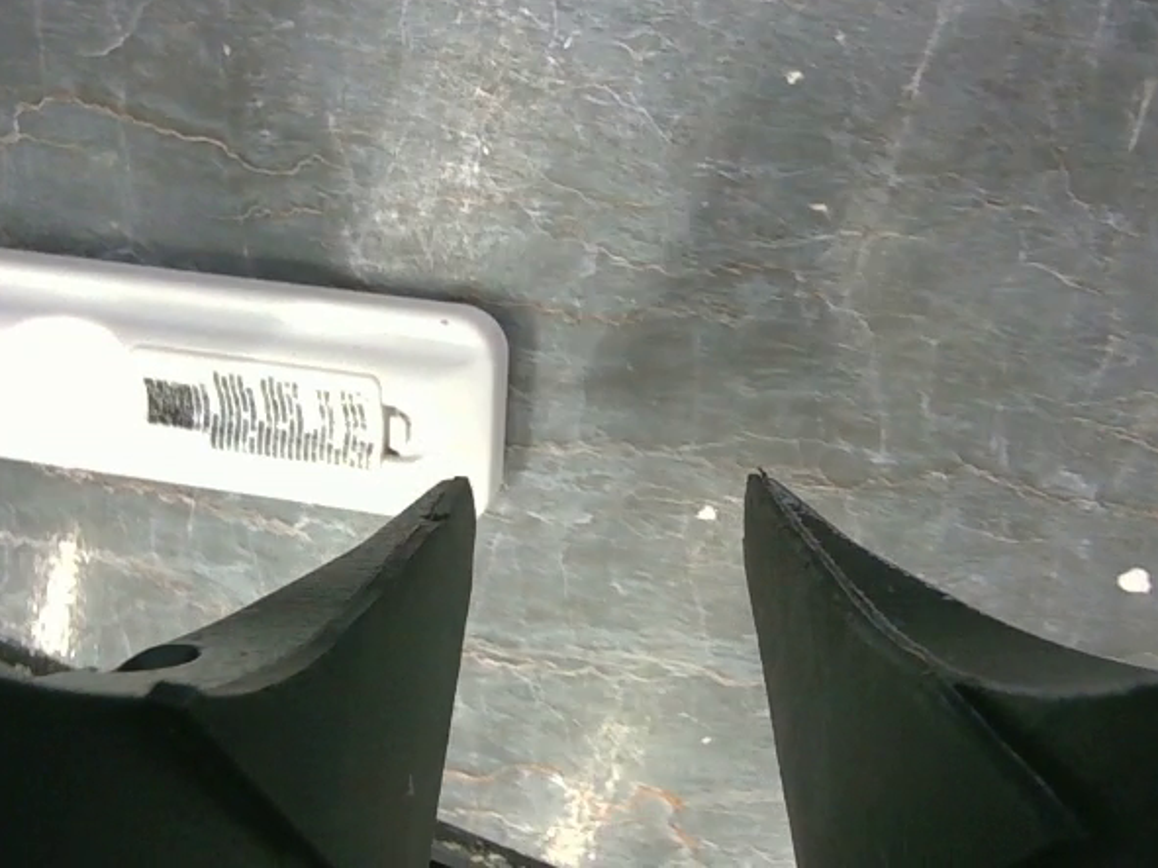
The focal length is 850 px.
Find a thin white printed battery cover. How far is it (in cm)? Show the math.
Location: (281, 412)
Edges: (144, 394), (385, 426)
Size in the image = sqrt((385 - 144)**2 + (426 - 394)**2) = 243 px
Real size ~ 5.4 cm
Distance from the camera = focal length * real size / size in the image = 850 * 5.4 / 243 = 18.9 cm
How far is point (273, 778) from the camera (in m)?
0.062
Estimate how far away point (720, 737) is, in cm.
22.0
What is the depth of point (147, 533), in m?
0.221
